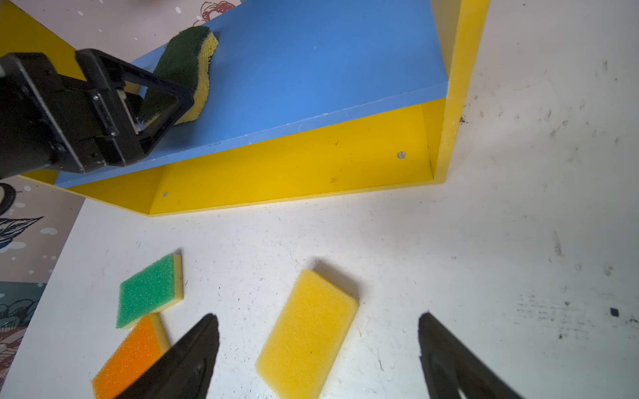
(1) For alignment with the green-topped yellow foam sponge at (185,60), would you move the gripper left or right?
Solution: Confirmed: left.
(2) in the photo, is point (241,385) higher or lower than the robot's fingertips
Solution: In the photo, point (241,385) appears lower than the robot's fingertips.
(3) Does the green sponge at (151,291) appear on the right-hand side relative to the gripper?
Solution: no
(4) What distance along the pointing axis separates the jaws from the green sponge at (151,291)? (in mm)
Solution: Estimated 184 millimetres.
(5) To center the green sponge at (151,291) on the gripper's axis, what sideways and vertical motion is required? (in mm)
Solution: Go 251 millimetres to the left and 188 millimetres down.
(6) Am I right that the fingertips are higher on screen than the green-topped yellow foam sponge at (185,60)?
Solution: No.
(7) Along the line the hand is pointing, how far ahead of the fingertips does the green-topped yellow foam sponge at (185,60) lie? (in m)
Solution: Approx. 0.208 metres.
